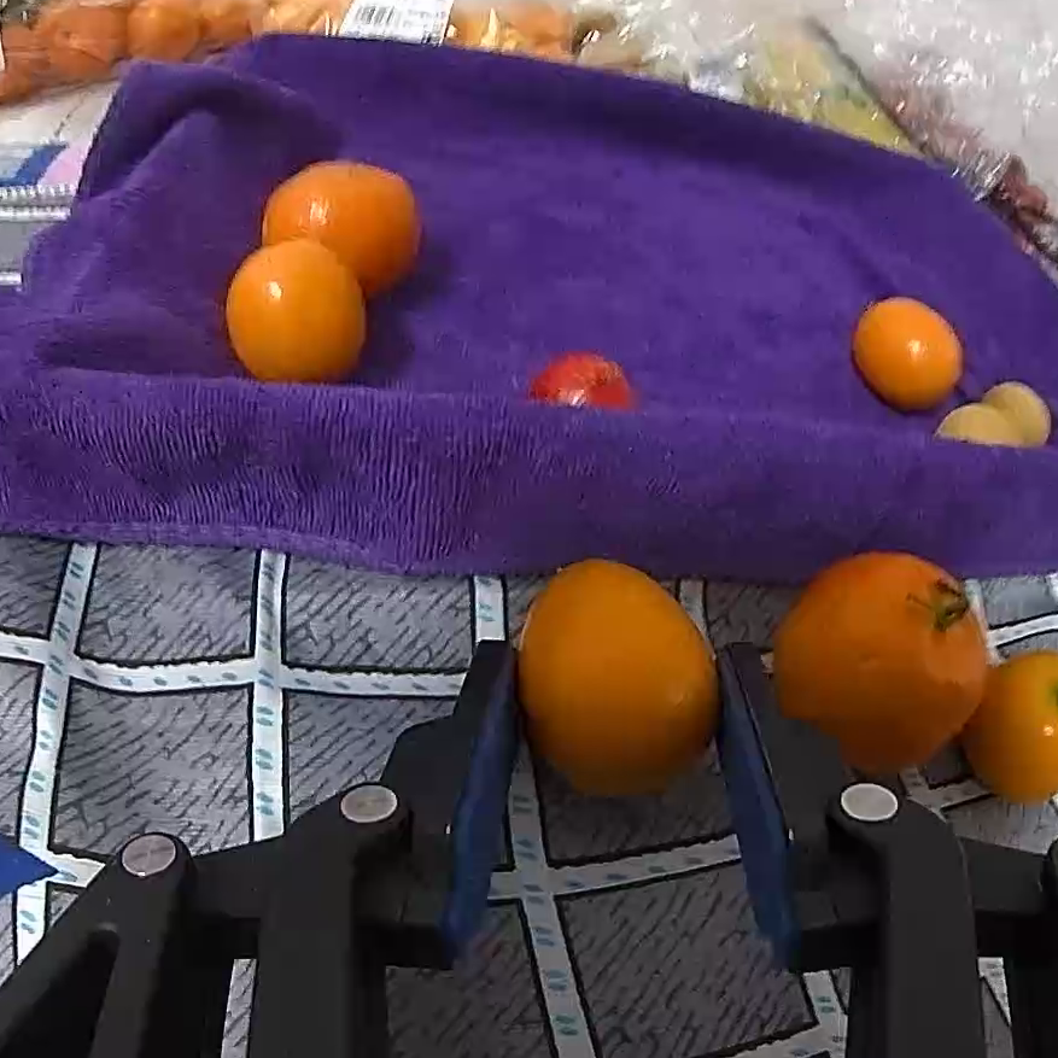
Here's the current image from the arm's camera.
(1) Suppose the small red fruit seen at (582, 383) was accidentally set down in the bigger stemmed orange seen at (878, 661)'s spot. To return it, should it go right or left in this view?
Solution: Left
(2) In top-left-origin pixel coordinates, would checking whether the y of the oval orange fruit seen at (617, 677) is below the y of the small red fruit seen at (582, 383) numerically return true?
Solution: No
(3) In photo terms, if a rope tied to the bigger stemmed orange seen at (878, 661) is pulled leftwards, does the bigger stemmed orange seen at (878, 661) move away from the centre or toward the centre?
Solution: Toward the centre
